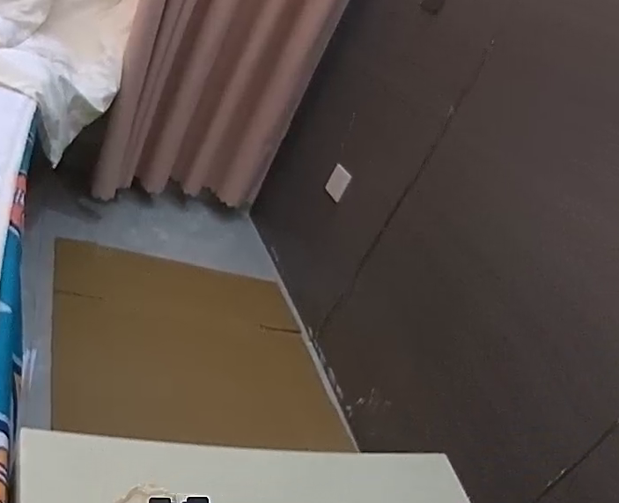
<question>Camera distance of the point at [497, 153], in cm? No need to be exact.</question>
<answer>109 cm</answer>
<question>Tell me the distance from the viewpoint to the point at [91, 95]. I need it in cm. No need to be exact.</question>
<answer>119 cm</answer>
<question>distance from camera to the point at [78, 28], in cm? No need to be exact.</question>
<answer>134 cm</answer>
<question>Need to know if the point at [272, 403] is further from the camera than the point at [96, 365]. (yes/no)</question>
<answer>yes</answer>
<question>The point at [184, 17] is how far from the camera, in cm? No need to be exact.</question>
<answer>140 cm</answer>
